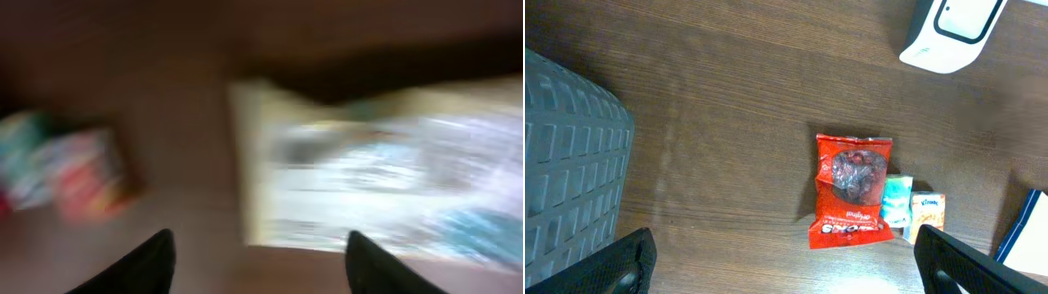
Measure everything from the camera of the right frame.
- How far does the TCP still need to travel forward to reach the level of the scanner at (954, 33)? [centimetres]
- Close to 29.7 centimetres.
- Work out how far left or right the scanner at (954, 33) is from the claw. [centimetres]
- About 21.3 centimetres right, I think.
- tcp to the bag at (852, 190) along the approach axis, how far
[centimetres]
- Approximately 23.6 centimetres.
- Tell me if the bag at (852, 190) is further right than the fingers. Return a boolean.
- True
